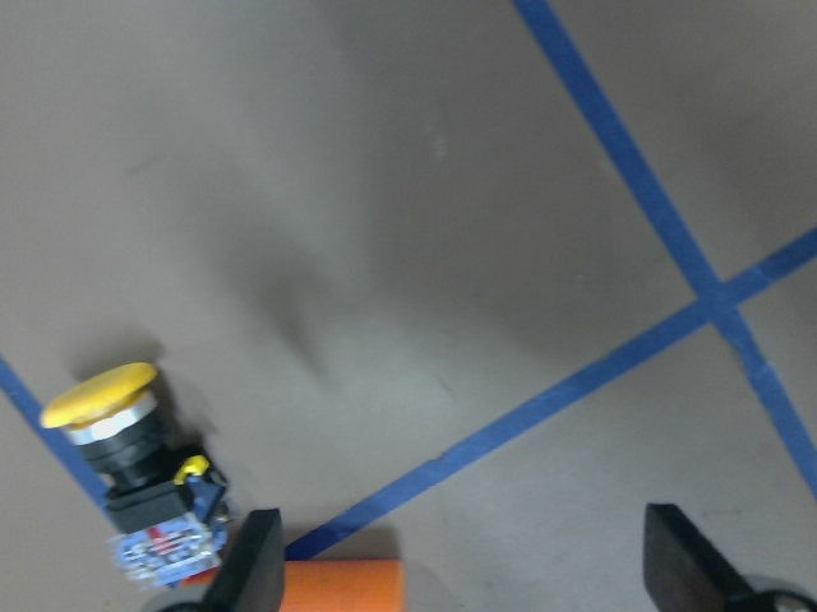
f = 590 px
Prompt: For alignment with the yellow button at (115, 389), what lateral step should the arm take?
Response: left: 113 millimeters

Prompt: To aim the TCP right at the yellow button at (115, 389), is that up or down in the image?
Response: up

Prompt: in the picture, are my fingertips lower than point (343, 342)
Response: yes

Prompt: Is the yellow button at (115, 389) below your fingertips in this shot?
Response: no

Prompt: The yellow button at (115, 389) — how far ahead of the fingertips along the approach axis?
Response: about 41 millimeters

